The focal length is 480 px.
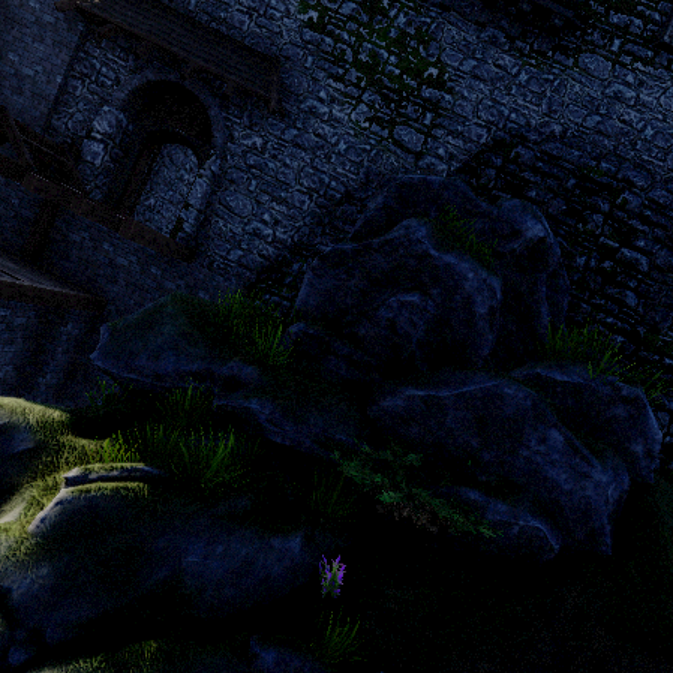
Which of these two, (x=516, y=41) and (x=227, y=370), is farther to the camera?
(x=516, y=41)

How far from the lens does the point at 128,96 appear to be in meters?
14.4

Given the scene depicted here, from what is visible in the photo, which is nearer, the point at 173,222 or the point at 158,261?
the point at 158,261

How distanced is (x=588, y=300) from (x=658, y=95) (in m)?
5.65

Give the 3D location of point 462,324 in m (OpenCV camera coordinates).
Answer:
(2.42, -0.20, 9.01)

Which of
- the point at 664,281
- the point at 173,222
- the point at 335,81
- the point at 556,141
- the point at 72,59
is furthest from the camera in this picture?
the point at 173,222

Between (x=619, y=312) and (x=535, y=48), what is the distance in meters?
7.13

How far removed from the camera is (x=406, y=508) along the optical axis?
21.5 ft

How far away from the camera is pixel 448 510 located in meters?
6.53

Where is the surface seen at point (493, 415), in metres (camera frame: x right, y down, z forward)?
(2.57, 1.30, 7.49)

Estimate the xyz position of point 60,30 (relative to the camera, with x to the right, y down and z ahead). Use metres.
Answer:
(-7.34, -8.12, 14.62)

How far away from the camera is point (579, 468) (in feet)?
23.4

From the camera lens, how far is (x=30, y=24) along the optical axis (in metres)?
14.8

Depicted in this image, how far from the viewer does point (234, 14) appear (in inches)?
553

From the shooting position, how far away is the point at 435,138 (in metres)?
13.1

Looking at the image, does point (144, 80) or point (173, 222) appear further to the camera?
point (173, 222)

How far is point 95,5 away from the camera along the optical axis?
13.9m

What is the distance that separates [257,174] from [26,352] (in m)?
7.63

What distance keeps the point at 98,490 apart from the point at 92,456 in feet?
3.74

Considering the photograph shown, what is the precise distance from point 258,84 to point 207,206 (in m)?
3.32

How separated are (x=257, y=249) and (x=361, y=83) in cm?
516

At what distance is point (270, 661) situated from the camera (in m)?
5.27

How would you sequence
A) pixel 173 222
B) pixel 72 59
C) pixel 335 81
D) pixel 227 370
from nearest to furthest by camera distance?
pixel 227 370, pixel 335 81, pixel 72 59, pixel 173 222
